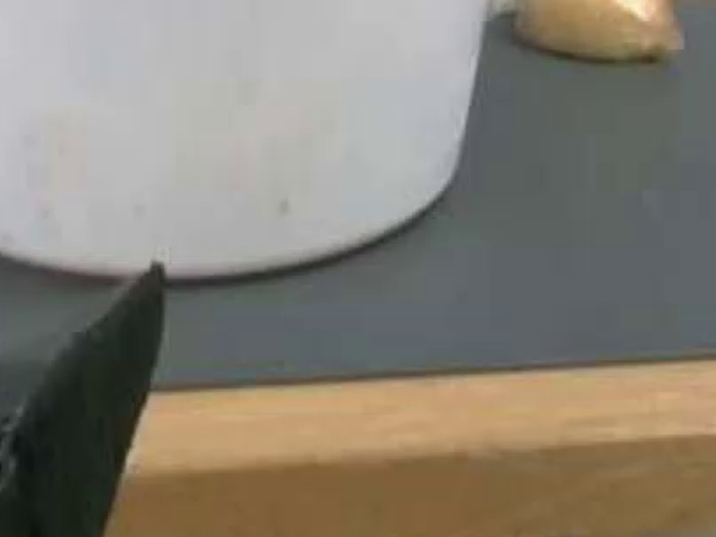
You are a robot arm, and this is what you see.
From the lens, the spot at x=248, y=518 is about 0.216m away.
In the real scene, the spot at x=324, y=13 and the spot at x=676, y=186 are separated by 0.163m, point to point.
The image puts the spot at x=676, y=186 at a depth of 0.328m.
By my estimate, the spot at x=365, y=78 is 0.257m from the camera.
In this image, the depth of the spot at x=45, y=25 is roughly 0.222m.
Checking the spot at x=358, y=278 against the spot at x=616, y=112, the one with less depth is the spot at x=358, y=278.
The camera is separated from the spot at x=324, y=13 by 0.241m.
